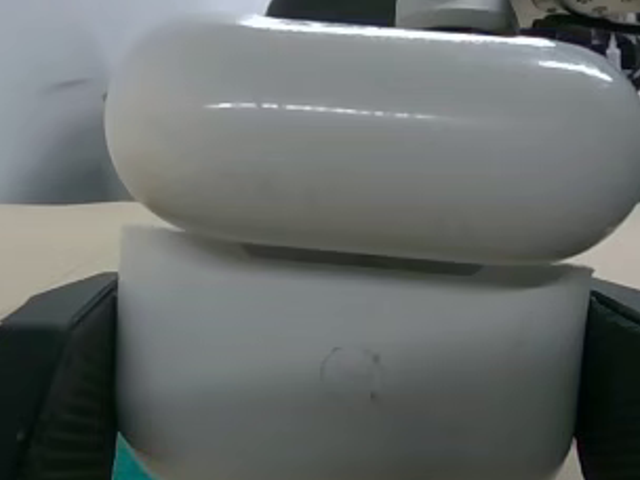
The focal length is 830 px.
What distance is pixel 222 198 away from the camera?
78 millimetres

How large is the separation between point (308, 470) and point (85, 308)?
0.028m

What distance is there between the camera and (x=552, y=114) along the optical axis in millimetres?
77

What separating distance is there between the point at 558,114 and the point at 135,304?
0.046m

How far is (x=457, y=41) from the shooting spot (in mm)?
83

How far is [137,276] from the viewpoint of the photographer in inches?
3.39

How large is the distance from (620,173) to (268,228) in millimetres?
34

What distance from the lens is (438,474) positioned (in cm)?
8.3

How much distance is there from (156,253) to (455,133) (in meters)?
0.033

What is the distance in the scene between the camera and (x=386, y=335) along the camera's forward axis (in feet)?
0.269

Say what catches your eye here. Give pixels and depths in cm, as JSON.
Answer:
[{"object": "white case", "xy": [358, 295], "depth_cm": 8.2}]

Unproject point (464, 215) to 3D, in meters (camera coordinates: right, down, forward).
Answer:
(0.013, -0.002, 0.077)

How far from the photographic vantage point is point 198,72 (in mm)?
79

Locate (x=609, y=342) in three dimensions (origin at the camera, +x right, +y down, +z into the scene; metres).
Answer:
(0.029, 0.010, 0.085)

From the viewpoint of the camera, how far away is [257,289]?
0.083 metres
